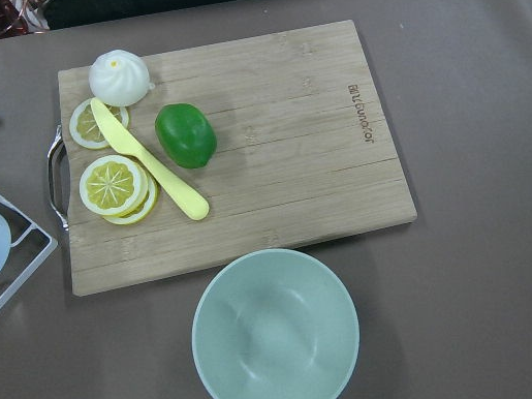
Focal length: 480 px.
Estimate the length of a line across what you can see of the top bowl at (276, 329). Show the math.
Real span ~ 13.6 cm
Edges: (192, 332), (357, 332)
Apparent span = 357 - 192 = 165 px
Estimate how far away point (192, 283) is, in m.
0.457
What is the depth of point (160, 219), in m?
0.462
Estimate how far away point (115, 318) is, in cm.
44.1
